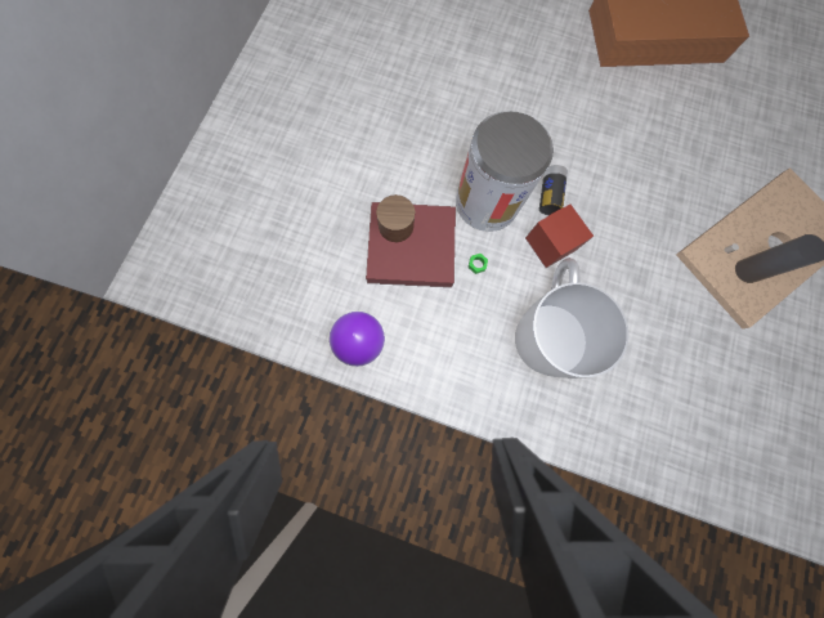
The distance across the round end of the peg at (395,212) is 3.9 cm.
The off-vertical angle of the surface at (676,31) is 89°.
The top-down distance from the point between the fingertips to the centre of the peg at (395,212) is 19.7 cm.
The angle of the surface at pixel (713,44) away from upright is 1°.
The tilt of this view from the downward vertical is 13°.
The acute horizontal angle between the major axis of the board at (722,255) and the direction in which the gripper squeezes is 35°.
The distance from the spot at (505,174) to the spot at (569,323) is 17.9 cm.
